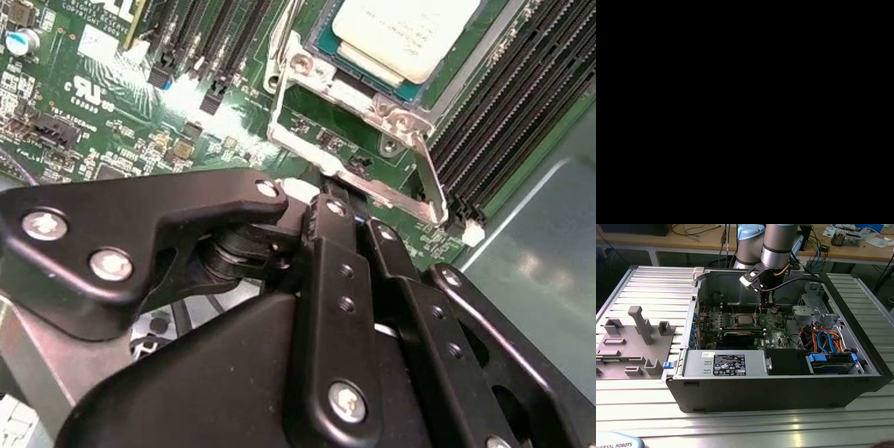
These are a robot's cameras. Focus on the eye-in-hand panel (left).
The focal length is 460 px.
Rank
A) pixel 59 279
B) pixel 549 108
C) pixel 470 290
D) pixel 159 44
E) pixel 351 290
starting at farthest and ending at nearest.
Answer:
pixel 549 108
pixel 159 44
pixel 470 290
pixel 351 290
pixel 59 279

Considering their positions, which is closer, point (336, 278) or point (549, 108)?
point (336, 278)

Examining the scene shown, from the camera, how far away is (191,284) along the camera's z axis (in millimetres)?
109

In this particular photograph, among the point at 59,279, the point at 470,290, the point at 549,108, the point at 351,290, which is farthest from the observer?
the point at 549,108

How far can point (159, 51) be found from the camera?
0.539ft

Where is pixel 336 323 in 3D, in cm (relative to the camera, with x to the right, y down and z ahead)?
(0.7, 1.7, 7.8)

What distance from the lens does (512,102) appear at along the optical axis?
18.5 cm

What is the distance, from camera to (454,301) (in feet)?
0.367

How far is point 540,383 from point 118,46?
17.6 cm

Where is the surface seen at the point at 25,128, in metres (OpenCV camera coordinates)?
(-0.115, -0.040, 0.191)

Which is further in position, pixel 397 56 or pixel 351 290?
pixel 397 56

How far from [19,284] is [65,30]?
142mm

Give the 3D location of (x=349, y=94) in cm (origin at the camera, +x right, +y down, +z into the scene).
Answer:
(2.0, -5.1, 18.0)

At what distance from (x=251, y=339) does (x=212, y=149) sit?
5.35 inches

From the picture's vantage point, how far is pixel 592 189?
17.4cm

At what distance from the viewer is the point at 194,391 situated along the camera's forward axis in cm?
6.2

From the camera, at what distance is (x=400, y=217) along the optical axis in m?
0.216

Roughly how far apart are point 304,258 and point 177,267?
0.090 ft

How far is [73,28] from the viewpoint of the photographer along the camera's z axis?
0.561 ft

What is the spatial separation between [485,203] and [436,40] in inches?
3.07

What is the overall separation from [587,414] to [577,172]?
12.3 cm

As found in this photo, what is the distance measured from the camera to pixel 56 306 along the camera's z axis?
2.58 inches

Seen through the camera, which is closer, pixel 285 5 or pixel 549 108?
pixel 285 5
